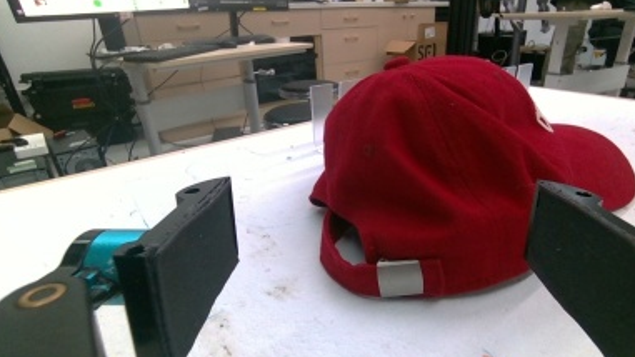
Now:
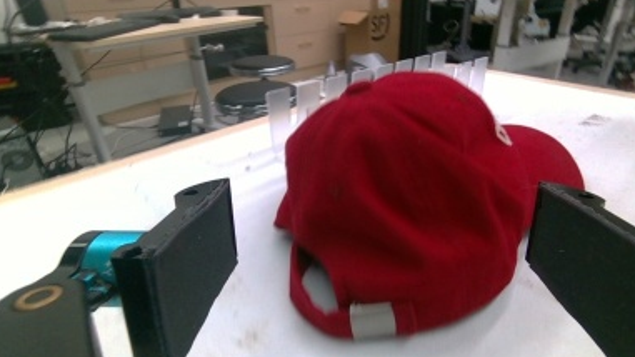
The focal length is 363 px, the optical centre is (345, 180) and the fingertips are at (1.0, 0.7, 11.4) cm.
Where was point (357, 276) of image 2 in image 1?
[386, 232]
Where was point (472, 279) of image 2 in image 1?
[504, 243]
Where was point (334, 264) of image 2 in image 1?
[364, 221]
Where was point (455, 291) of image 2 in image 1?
[486, 253]
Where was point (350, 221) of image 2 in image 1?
[382, 179]
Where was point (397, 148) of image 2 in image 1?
[431, 110]
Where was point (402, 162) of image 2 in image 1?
[435, 123]
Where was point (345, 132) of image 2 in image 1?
[381, 96]
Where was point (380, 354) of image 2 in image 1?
[406, 312]
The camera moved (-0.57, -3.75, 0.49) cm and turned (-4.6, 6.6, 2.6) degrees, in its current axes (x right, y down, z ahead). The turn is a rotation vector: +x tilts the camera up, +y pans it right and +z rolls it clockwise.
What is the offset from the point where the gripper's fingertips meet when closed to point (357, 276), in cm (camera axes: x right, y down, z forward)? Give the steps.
Same point in image 1: (386, 232)
Lens distortion: small
With the camera's turn undone = (386, 232) rotated by (4.6, -6.6, -2.6) degrees = (345, 201)
Parallax in y = 201 − 276 = -75 px
Pixels from centre = 201 − 180 = 21 px
Depth = (focal length × move down − pixels from centre × move ahead) / parallax = (363 × (-3.75) − 21 × 0.49) / (-75) = (-1361.25 − 10.29) / (-75) = -1371.54 / (-75) = 18.3 cm
Right of the camera = (x − centre x) × depth / focal length = (357 − 345) × 18.3 / 363 = 0.6 cm
Down from the camera = (y − centre y) × depth / focal length = (276 − 180) × 18.3 / 363 = 4.8 cm
Offset = (right, down, depth) − fingertips = (0.6, 4.8, 18.3) − (1.0, 0.7, 11.4) = (-0.4, 4.1, 6.9) cm
Would the fingertips close on that exact spot? no
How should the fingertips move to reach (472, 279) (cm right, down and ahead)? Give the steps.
Same point in image 1: (504, 243)
Lens distortion: small
With the camera's turn undone = (504, 243) rotated by (4.6, -6.6, -2.6) degrees = (457, 205)
Parallax in y = 205 − 279 = -74 px
Pixels from centre = 205 − 180 = 25 px
Depth = (focal length × move down − pixels from centre × move ahead) / parallax = (363 × (-3.75) − 25 × 0.49) / (-74) = (-1361.25 − 12.25) / (-74) = -1373.5 / (-74) = 18.6 cm
Right of the camera = (x − centre x) × depth / focal length = (472 − 345) × 18.6 / 363 = 6.5 cm
Down from the camera = (y − centre y) × depth / focal length = (279 − 180) × 18.6 / 363 = 5.1 cm
Offset = (right, down, depth) − fingertips = (6.5, 5.1, 18.6) − (1.0, 0.7, 11.4) = (5.5, 4.4, 7.2) cm
Would the fingertips close on that exact spot? no
